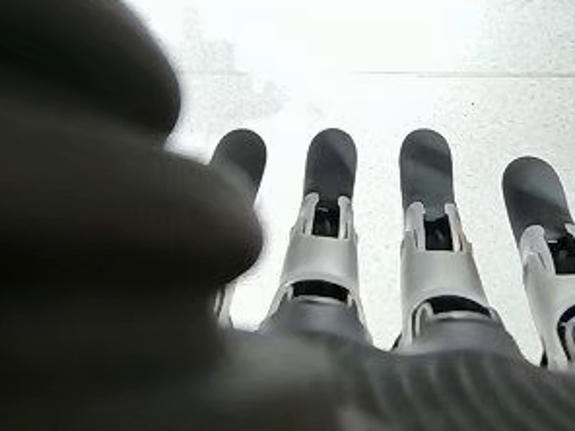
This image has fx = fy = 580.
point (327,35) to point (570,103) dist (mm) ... 251
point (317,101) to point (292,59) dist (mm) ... 50
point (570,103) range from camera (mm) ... 550
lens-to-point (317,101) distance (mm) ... 562
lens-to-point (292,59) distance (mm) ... 544
